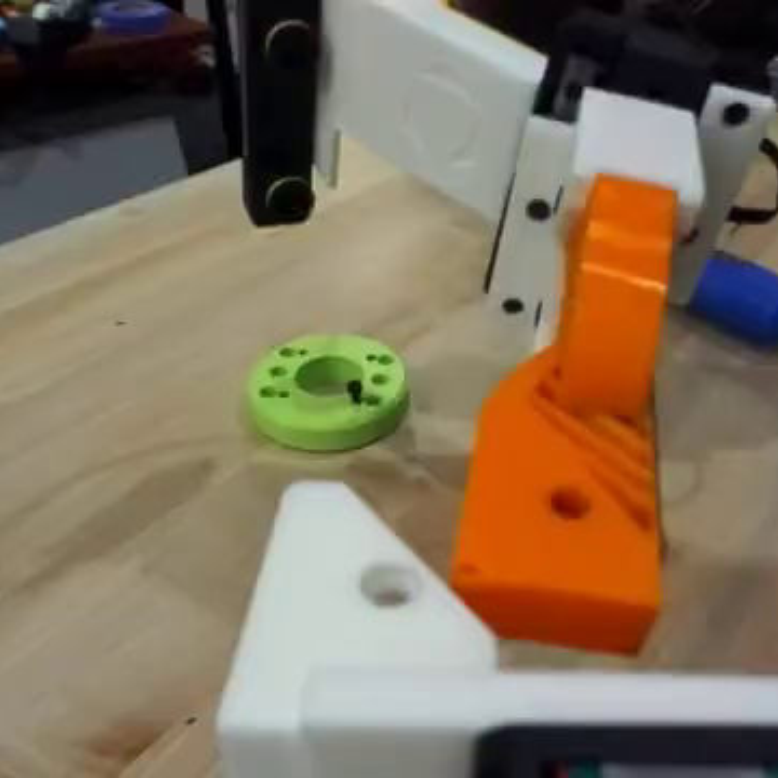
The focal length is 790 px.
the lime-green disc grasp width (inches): 3.4
